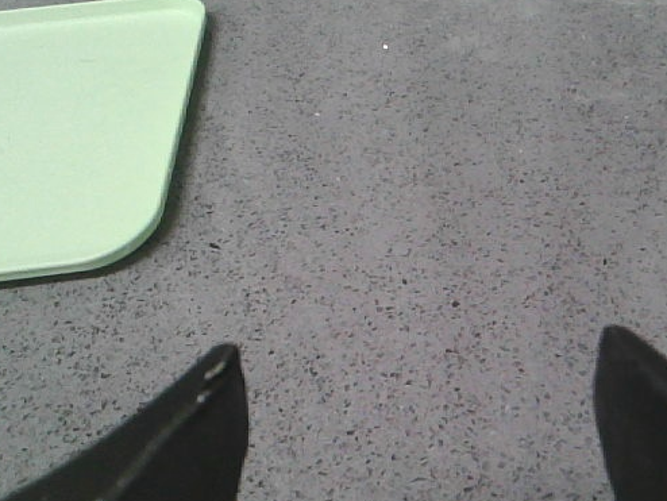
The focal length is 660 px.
Looking down the gripper's axis, the fingertips are behind the light-green tray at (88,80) by 34.1 centimeters.
The left-right offset of the light-green tray with respect to the end effector is 21.9 centimeters left.
